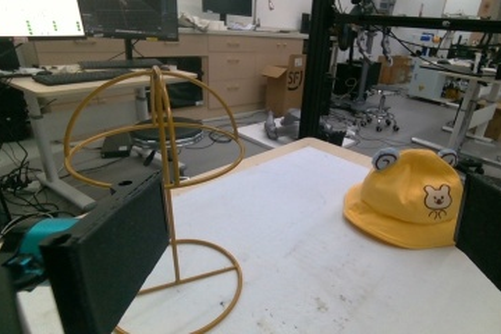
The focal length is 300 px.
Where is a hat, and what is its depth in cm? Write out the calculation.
Position in the image: (402, 205)
Edge pixels: (402, 150), (402, 247)
Apparent span = 247 - 150 = 97 px
Actual span ≈ 15.2 cm
Distance from the camera = focal length · actual span / apparent span = 300 · 15.2 / 97 = 47.0 cm
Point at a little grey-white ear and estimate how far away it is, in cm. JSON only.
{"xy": [386, 156], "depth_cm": 47.9}
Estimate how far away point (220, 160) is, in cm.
217.6
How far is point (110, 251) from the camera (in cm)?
6.9
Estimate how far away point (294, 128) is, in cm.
253.9
